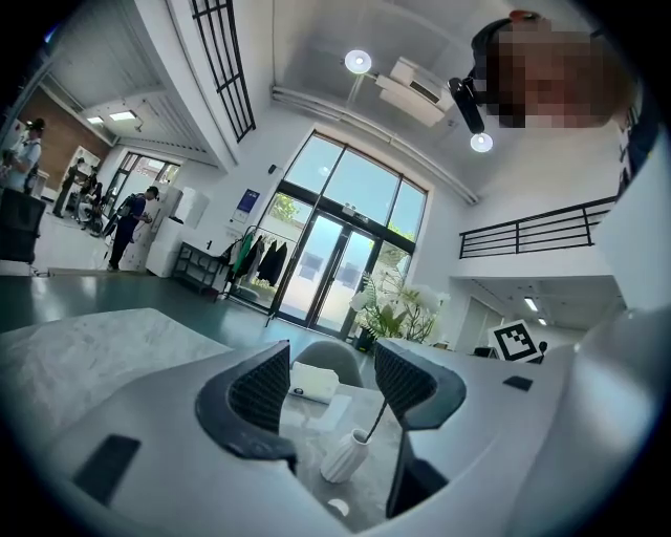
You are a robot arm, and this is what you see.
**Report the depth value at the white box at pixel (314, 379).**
The white box at pixel (314, 379) sits 0.42 meters from the camera.

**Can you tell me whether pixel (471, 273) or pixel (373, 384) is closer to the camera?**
Of pixel (471, 273) and pixel (373, 384), the one in front from the camera's view is pixel (373, 384).

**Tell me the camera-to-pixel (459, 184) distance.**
Pixel (459, 184) lies at roughly 3.53 meters from the camera.

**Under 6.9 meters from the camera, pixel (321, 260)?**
yes

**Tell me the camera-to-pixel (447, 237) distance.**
Measured from the camera, pixel (447, 237) is 3.84 meters away.

